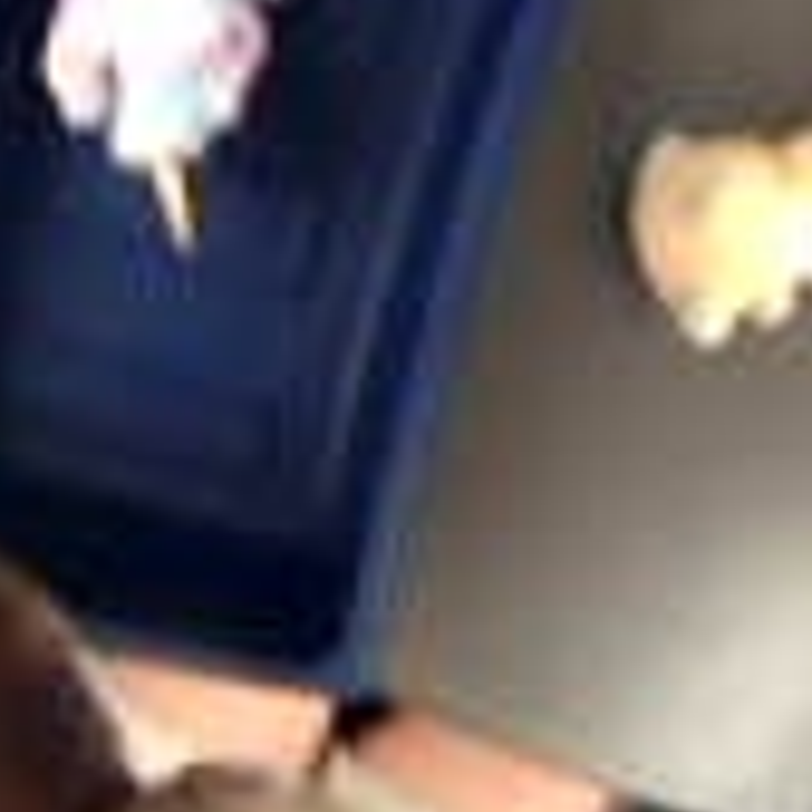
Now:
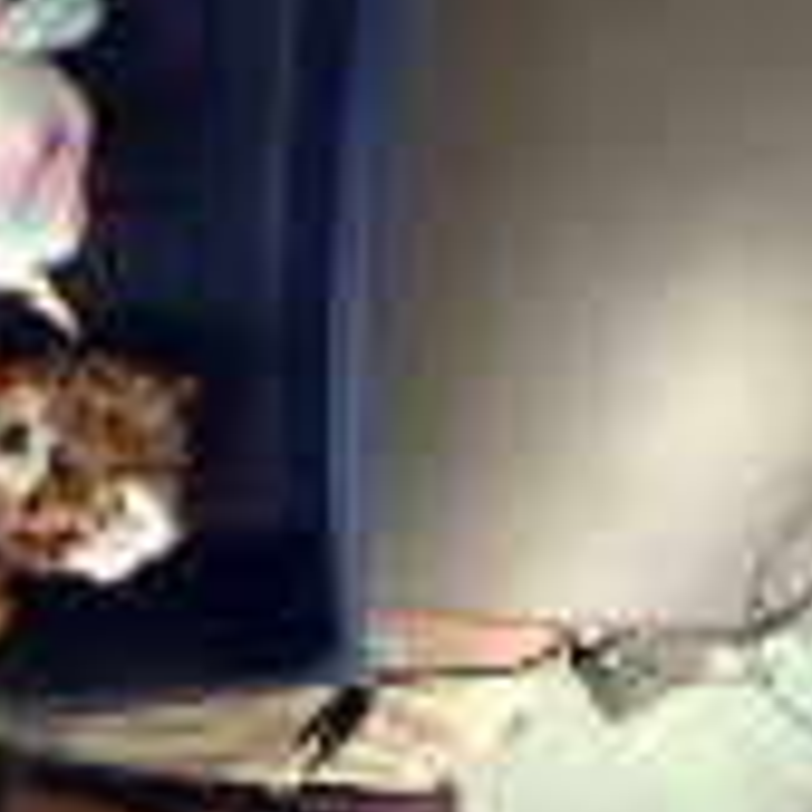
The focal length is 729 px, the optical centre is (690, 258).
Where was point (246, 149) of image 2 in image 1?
[387, 167]
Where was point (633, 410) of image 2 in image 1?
[720, 533]
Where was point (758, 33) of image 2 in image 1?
out of view
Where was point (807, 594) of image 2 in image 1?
out of view
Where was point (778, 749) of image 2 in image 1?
out of view
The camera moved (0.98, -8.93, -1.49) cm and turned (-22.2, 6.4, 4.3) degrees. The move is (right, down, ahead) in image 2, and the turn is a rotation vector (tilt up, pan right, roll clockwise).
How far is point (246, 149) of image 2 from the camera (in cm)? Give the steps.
Same point in image 1: (387, 167)
Lens distortion: too large to triangulate
Depth ≈ 25.7 cm
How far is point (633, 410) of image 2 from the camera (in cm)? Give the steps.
Same point in image 1: (720, 533)
Lens distortion: too large to triangulate
Depth ≈ 39.7 cm
